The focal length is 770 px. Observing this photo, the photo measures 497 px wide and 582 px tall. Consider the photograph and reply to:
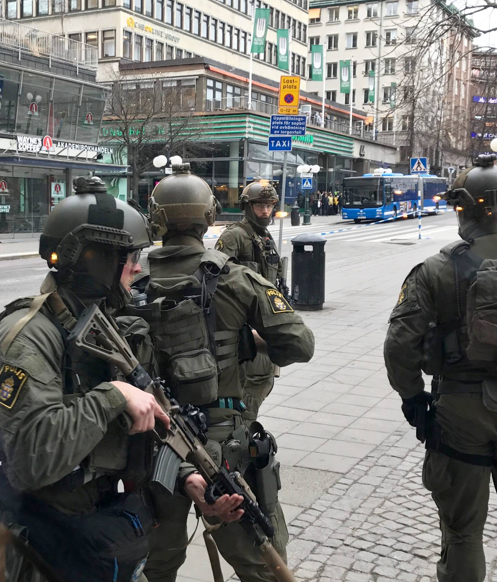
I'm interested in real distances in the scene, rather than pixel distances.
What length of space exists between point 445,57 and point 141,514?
27.6 ft

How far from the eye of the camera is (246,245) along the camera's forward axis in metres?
6.35

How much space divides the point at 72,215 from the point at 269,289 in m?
1.00

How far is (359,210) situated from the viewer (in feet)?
144

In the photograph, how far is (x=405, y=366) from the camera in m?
3.39

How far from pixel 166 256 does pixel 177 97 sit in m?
40.9

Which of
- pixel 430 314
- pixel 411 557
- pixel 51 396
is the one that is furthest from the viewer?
pixel 411 557

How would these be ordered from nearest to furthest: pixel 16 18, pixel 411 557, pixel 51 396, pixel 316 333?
pixel 51 396, pixel 411 557, pixel 316 333, pixel 16 18

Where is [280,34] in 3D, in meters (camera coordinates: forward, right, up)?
(40.21, 1.66, 13.29)

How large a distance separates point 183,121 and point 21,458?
4026 cm

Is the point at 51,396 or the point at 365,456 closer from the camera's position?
the point at 51,396

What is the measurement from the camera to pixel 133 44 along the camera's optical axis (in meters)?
50.8

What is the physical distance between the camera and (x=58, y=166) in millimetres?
32881

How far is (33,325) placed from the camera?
7.16 feet

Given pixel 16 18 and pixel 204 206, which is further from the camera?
pixel 16 18

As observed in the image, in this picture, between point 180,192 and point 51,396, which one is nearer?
point 51,396

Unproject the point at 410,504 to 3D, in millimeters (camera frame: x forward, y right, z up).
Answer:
(4994, 1044, -1383)

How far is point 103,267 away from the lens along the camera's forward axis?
238 centimetres

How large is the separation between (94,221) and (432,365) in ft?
5.45

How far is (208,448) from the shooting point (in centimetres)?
280

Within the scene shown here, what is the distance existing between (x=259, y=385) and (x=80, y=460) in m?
2.64

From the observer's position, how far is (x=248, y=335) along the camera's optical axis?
3.13m

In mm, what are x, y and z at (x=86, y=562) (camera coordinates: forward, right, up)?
(2212, -469, -788)
